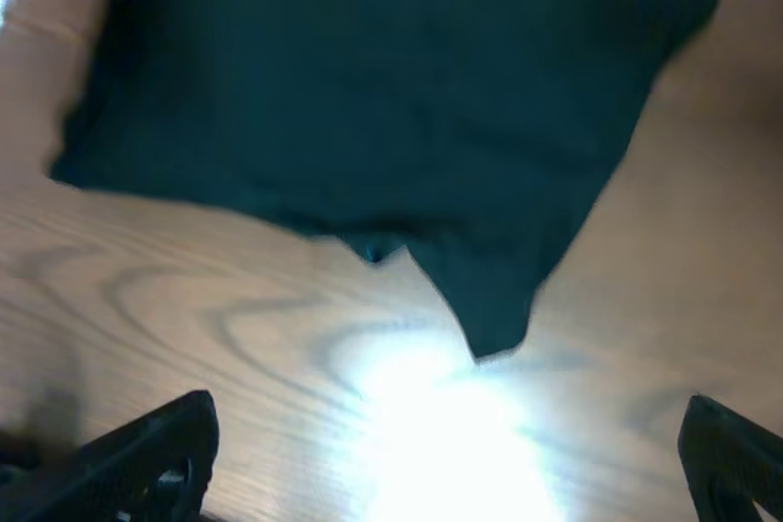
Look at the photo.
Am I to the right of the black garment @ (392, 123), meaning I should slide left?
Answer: Yes
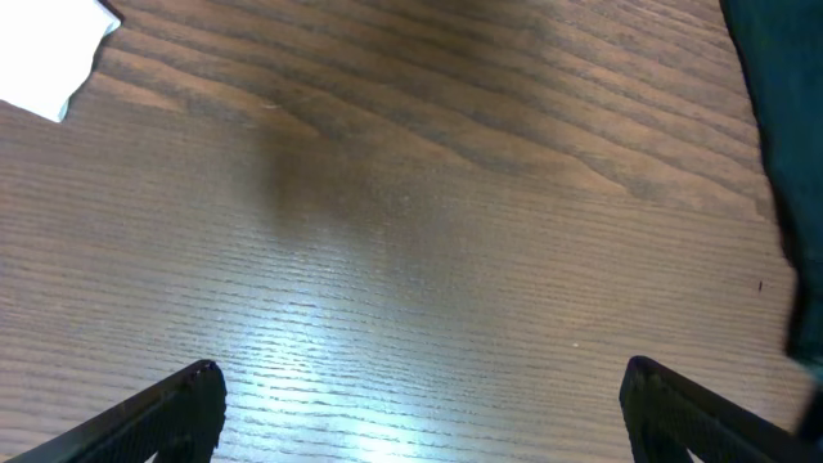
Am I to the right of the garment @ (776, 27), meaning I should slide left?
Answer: No
